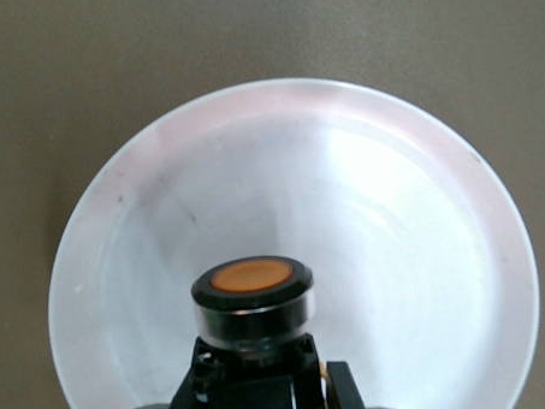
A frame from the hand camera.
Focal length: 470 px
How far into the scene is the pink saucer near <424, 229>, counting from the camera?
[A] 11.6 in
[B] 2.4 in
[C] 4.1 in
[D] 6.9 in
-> D
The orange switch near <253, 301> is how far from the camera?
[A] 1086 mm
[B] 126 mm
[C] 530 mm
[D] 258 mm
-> B
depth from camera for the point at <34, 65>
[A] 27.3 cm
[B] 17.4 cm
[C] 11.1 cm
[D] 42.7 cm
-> B
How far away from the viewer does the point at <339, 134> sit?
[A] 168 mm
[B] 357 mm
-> A
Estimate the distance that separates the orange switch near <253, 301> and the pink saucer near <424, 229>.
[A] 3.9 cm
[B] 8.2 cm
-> B
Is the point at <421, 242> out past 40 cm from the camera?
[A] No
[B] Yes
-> A
